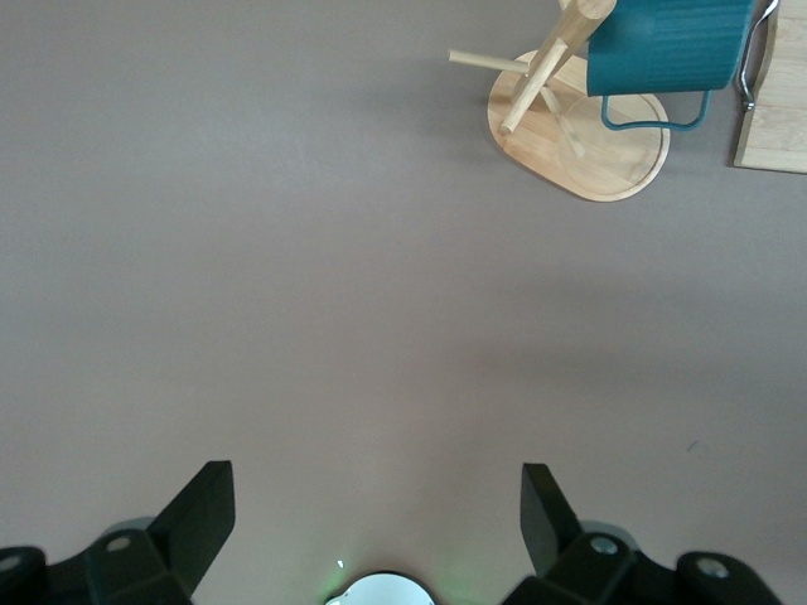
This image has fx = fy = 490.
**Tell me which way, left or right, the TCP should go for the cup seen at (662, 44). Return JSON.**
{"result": "right"}

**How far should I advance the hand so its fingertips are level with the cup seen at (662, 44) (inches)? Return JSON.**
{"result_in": 7.7}

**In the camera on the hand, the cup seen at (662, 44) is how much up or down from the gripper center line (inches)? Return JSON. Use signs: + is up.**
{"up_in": 9.1}

